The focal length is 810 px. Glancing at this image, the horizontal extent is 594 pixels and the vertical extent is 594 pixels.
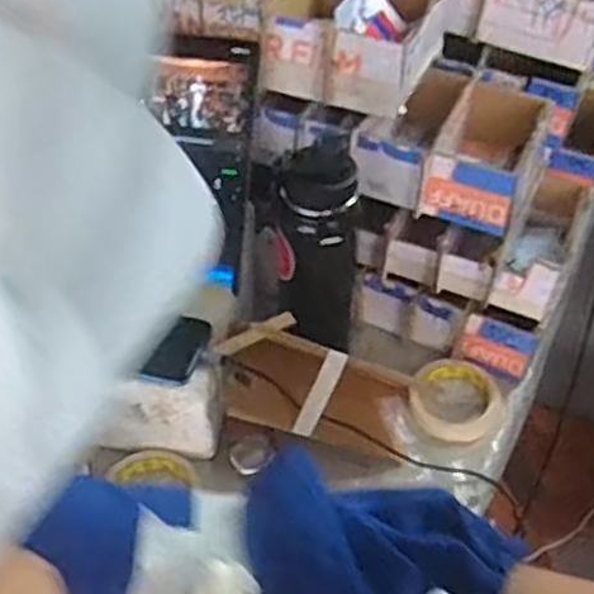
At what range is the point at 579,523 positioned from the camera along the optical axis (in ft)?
5.438

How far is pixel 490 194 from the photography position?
30.55 inches

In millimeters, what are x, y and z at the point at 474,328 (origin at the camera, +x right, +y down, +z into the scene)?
(193, 35, 864)

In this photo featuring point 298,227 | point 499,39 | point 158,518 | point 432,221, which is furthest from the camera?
point 499,39

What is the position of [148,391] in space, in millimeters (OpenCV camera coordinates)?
(-133, 86, 738)

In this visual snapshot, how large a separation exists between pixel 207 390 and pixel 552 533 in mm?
1165

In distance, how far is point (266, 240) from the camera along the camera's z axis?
2.981 feet

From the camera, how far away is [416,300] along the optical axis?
0.892m

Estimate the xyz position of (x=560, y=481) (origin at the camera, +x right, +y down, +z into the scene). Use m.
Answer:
(0.553, 0.389, 1.636)

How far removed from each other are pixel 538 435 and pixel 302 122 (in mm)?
1043

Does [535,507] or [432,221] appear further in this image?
[535,507]

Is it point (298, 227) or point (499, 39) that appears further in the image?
point (499, 39)

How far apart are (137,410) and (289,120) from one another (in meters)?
0.325

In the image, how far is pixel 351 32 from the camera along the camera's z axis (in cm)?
78.3

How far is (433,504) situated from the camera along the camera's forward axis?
10.86 inches

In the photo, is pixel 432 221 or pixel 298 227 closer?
pixel 298 227

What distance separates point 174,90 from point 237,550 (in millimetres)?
628

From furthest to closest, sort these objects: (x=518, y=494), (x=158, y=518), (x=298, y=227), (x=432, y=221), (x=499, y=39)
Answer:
(x=518, y=494), (x=499, y=39), (x=432, y=221), (x=298, y=227), (x=158, y=518)

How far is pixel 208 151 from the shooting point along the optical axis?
0.828 m

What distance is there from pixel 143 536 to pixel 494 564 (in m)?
0.118

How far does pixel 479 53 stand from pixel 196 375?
0.509 m

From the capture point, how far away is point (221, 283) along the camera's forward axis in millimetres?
838

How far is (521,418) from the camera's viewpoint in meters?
0.859
